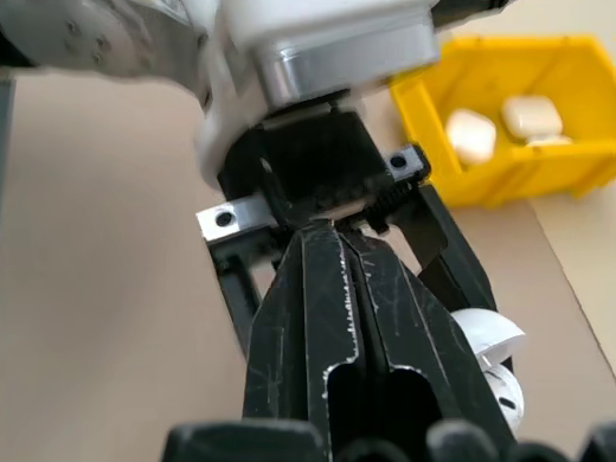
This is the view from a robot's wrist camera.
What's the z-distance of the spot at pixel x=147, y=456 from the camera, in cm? It's roughly 24.7 centimeters from the lens.
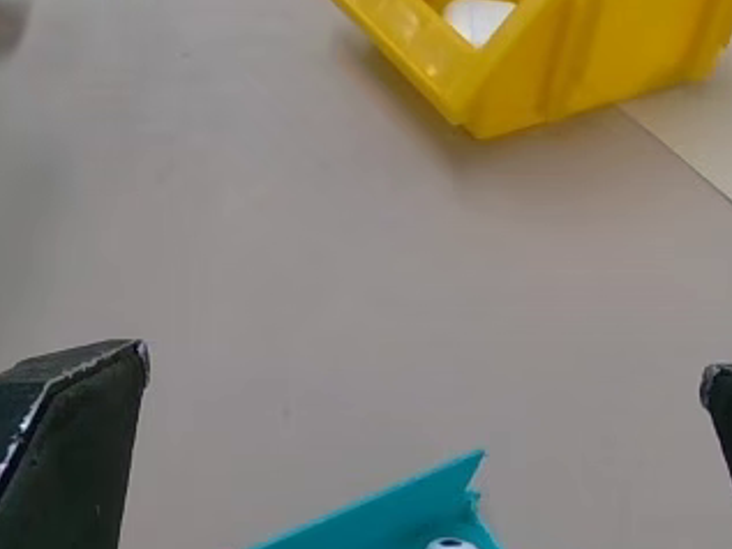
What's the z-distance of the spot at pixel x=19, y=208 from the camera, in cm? It's roughly 33.6 centimeters from the lens.
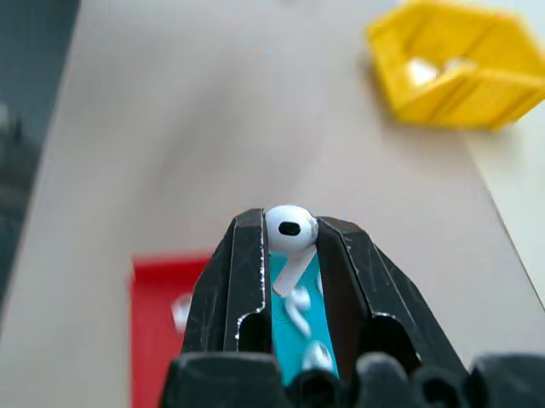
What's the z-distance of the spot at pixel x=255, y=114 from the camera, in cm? It's roughly 29.9 centimeters from the lens.
